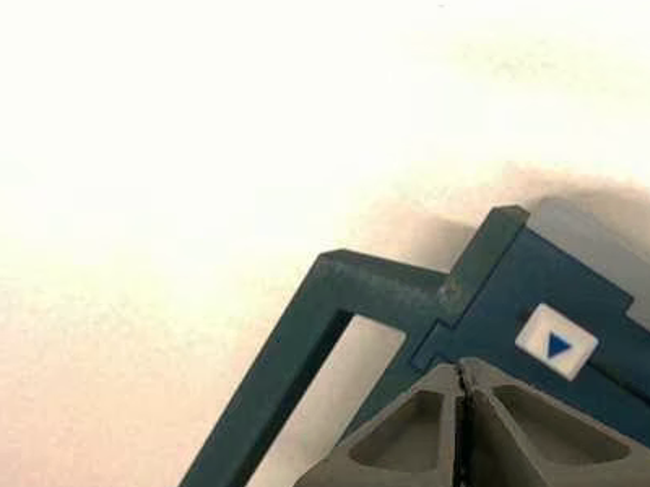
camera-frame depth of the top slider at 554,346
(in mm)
197 millimetres

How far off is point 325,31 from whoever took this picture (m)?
0.311 metres

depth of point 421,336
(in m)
0.212 metres

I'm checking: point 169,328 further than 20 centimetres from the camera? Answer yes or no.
yes

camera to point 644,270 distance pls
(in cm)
18.8 centimetres

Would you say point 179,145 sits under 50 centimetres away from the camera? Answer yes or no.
yes

